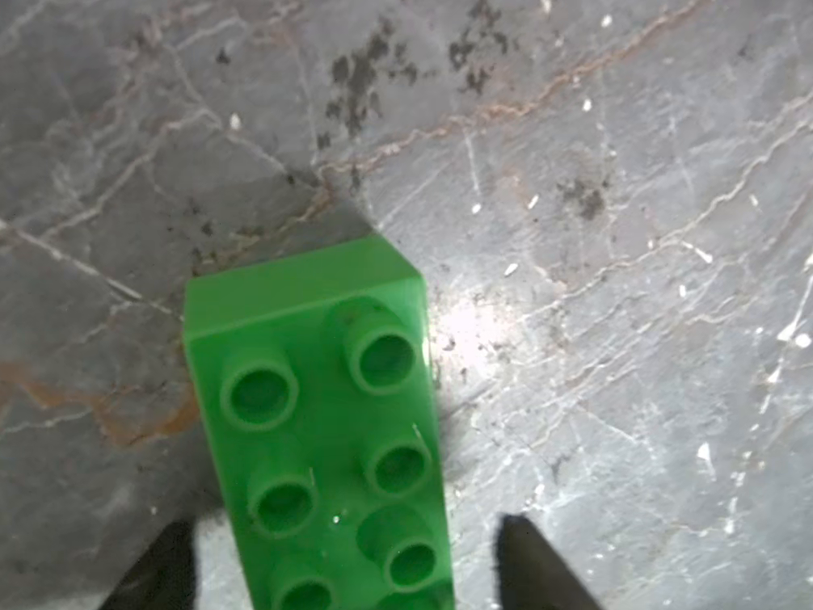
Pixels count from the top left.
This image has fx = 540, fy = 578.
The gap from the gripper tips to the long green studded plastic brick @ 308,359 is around 1.8 inches.
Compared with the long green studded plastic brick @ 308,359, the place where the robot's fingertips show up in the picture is lower.
